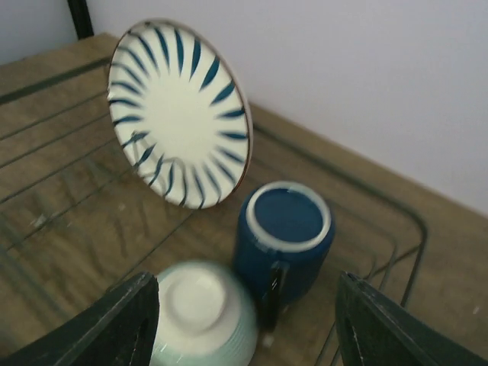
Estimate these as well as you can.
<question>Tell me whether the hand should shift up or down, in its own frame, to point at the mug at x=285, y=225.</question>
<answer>In the tool frame, pointing straight at the mug at x=285, y=225 requires the gripper to move down.</answer>
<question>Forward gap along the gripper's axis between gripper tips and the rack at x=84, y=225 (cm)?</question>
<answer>Something like 21.2 cm.</answer>
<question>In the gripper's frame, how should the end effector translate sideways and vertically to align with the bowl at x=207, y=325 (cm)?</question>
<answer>Move the gripper 2.8 cm left and 11.4 cm down.</answer>
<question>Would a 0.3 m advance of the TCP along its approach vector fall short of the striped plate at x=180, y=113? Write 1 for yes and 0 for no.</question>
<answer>0</answer>
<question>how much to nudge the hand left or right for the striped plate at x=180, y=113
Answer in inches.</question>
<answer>Estimate: 2.8 in left.</answer>
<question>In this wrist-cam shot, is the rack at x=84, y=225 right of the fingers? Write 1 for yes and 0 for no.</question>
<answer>0</answer>
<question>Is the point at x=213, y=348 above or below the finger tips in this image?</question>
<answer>In the image, the point at x=213, y=348 is below the finger tips.</answer>
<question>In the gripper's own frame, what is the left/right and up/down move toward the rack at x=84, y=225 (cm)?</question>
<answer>Go 18.6 cm left and 11.6 cm down.</answer>
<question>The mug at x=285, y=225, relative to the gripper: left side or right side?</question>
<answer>Pretty sure it's right.</answer>
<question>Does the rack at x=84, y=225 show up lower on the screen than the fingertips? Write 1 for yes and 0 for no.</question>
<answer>0.</answer>
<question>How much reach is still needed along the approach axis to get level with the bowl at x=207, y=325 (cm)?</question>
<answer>Something like 7.9 cm.</answer>
